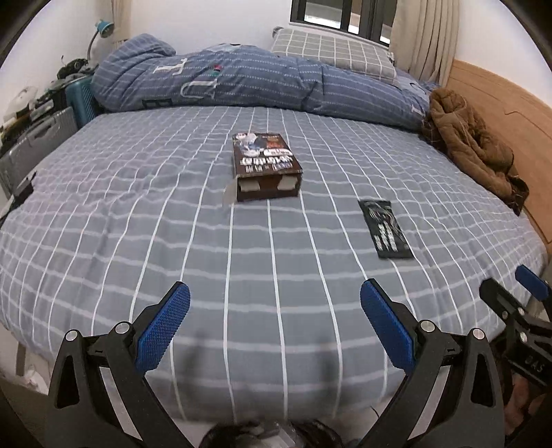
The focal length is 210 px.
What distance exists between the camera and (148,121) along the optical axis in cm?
57.7

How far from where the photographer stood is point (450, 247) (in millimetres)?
267

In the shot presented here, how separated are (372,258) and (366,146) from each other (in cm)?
42.7

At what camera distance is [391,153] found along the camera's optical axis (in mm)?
526

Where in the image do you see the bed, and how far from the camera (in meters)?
(138, 241), 0.214 meters

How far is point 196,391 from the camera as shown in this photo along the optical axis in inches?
5.11

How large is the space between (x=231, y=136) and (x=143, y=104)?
0.59 metres

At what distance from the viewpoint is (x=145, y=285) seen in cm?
18.0

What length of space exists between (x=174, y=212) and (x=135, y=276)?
4.15 inches

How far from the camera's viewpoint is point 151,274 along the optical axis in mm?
191

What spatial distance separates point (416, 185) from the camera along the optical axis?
1.303 ft

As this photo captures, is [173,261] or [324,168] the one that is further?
[324,168]

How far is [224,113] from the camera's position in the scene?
2.100 feet

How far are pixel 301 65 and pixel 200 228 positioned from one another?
73.8cm

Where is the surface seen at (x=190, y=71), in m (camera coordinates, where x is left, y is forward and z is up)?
(0.318, 0.606, 0.591)

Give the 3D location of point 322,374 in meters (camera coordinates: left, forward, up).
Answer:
(-0.041, 0.145, -0.127)

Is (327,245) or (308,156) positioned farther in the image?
(308,156)
